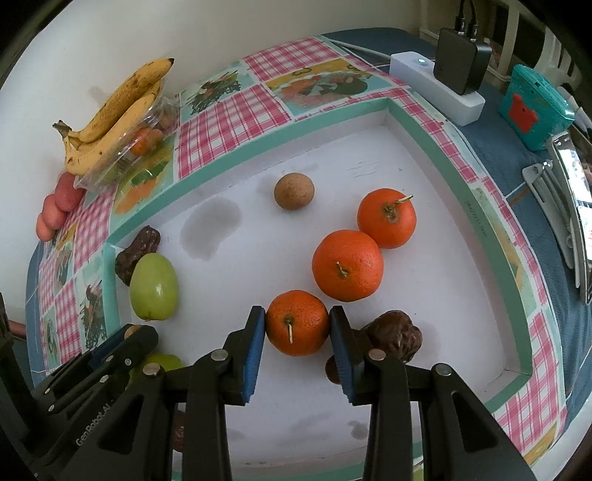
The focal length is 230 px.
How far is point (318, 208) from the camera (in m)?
0.155
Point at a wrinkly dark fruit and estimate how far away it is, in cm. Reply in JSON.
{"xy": [147, 241], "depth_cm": 16.2}
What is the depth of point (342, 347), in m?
0.085
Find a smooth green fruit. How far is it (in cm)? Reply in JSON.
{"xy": [152, 286], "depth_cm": 13.1}
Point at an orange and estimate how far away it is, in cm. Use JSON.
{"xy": [348, 264], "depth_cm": 10.7}
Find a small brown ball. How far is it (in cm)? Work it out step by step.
Position in the image: (295, 189)
Edges: (275, 200), (312, 182)
Span in pixels = sqrt((312 - 275)^2 + (200 - 182)^2) = 41 px
Actual span: about 2.7 cm
Depth = focal length * actual span / span in pixels = 230 * 2.7 / 41 = 15.1 cm
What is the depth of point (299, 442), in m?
0.115
